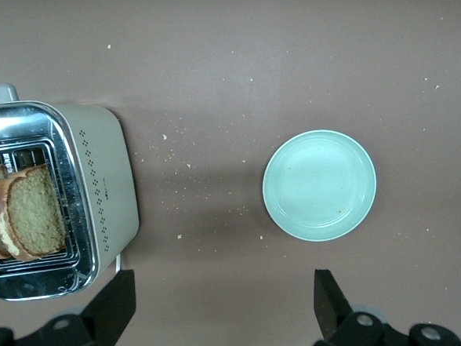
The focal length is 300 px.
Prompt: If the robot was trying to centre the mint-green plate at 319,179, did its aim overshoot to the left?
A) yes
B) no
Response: A) yes

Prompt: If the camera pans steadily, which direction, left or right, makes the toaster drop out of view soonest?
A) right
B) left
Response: A) right

